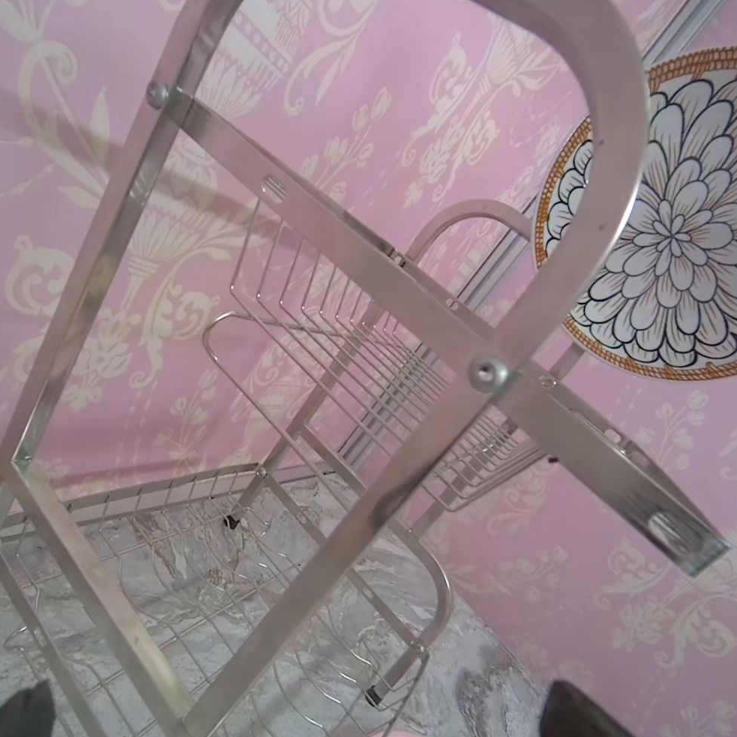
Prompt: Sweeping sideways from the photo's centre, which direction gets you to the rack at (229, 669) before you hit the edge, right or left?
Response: left

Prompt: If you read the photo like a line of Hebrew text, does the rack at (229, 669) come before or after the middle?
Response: after

